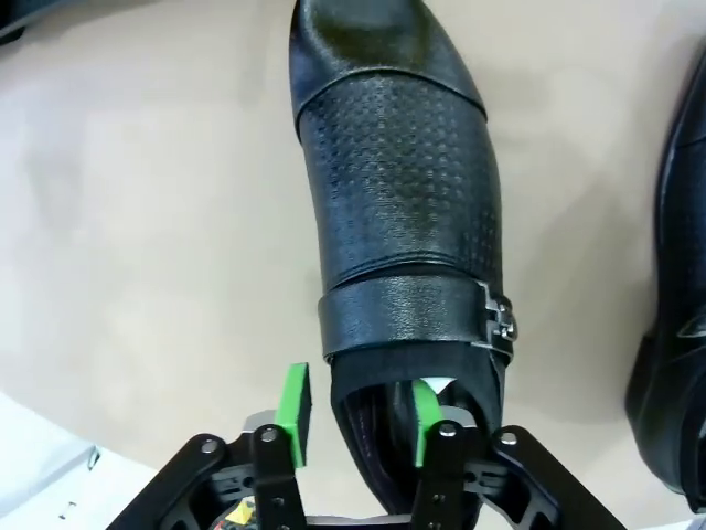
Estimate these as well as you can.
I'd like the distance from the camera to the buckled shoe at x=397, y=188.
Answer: around 13.8 cm
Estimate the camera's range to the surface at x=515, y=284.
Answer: around 20.7 cm
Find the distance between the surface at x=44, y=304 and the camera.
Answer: around 28.4 cm
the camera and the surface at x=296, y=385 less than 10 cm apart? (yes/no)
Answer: no
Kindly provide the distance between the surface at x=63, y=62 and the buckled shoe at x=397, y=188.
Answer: around 25.8 cm
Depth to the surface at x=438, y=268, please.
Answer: around 13.4 cm
